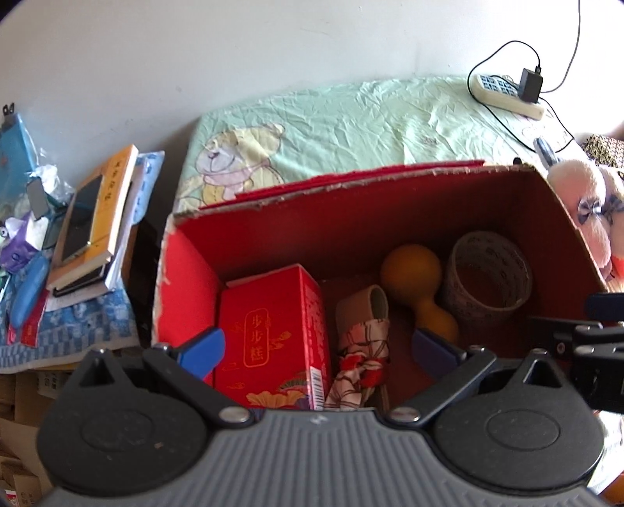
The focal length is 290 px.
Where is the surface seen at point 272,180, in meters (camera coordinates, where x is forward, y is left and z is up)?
(0.376, 0.066, 0.105)

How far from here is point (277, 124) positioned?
0.45 meters

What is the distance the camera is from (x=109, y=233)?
319 millimetres

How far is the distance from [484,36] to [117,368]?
2.468 ft

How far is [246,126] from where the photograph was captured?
460 mm

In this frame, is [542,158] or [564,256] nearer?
[564,256]

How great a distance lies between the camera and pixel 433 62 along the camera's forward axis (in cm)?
48.2

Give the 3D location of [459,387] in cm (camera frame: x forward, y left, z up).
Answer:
(7.1, -3.9, -3.6)

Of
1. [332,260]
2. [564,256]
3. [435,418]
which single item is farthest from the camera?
[332,260]

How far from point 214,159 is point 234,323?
0.31 metres

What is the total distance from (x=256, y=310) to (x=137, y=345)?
0.21 metres

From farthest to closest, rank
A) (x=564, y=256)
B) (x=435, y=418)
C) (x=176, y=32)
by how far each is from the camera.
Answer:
(x=176, y=32), (x=564, y=256), (x=435, y=418)

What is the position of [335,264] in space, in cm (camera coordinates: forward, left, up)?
(25.8, -1.2, -0.4)

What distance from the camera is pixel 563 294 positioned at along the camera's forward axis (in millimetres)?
167

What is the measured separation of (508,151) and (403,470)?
1.612 ft

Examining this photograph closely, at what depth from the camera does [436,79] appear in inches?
20.06

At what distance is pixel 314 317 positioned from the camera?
21.5 cm

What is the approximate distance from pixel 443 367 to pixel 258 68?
1.868 ft

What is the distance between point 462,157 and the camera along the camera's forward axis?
1.234ft

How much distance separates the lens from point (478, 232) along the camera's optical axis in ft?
0.76

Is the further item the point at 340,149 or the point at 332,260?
the point at 340,149

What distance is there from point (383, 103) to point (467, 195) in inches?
13.53

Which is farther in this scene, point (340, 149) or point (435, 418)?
point (340, 149)
